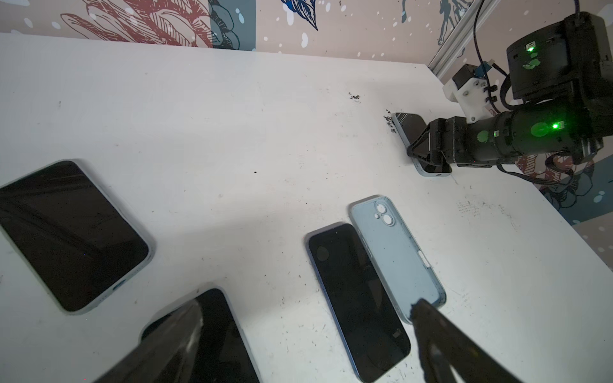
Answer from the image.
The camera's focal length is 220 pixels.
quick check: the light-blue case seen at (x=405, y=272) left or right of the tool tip Pretty sure it's right.
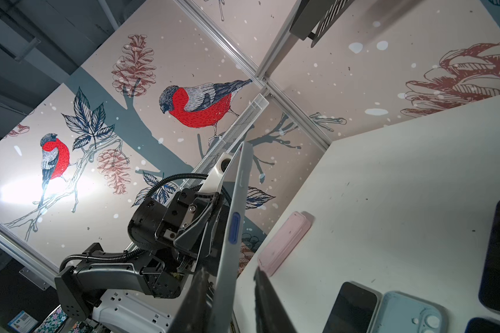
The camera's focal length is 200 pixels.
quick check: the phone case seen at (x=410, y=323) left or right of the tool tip Pretty sure it's right.
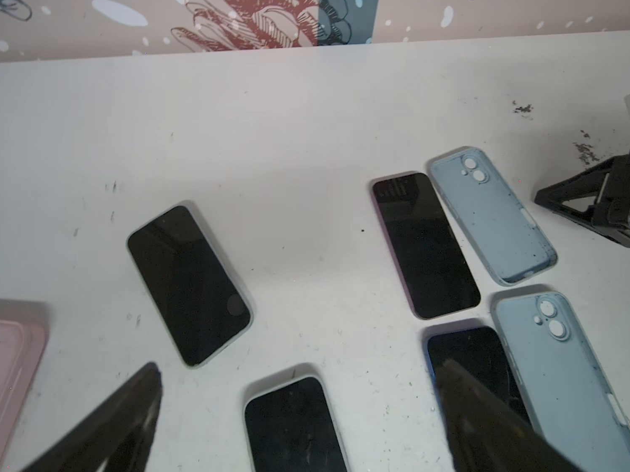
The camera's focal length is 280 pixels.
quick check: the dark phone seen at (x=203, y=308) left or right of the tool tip Pretty sure it's left.
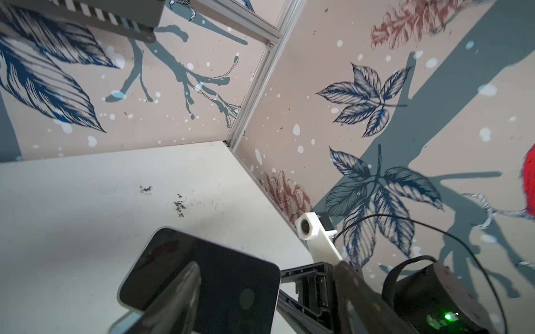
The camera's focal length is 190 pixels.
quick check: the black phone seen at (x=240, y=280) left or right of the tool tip Pretty sure it's left.
